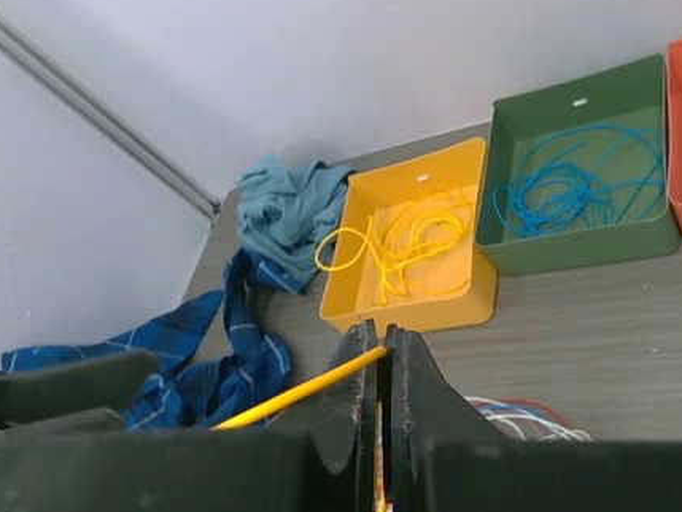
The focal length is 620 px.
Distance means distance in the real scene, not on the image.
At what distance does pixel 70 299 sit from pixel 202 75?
1.190 feet

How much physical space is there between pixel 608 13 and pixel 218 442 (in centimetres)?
68.4

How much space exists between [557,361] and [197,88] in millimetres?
606

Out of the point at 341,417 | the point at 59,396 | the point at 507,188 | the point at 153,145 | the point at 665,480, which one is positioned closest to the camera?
the point at 665,480

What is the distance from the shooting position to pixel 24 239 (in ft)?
2.85

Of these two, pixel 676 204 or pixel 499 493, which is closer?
pixel 499 493

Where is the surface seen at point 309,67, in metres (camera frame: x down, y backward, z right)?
(-0.234, -0.786, -0.038)

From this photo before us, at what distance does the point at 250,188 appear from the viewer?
2.739ft

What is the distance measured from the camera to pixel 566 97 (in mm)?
653

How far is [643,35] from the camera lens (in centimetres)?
61.5

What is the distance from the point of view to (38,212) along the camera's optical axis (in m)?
0.89

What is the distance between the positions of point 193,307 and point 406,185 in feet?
1.20

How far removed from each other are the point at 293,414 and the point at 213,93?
0.84 metres

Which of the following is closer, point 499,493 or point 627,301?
point 499,493

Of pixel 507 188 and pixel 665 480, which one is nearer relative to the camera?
pixel 665 480

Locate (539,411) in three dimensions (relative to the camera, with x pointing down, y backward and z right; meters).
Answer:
(0.135, -0.524, 0.173)

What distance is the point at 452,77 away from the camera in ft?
2.41

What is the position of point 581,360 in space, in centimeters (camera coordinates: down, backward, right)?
(9.2, -52.8, 21.1)

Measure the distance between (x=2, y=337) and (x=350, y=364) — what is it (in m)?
0.85

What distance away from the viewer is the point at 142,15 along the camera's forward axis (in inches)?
31.04

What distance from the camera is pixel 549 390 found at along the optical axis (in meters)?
0.53

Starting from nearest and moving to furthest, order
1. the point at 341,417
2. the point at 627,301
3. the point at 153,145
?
the point at 341,417 → the point at 627,301 → the point at 153,145

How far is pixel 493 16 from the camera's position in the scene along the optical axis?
2.127ft
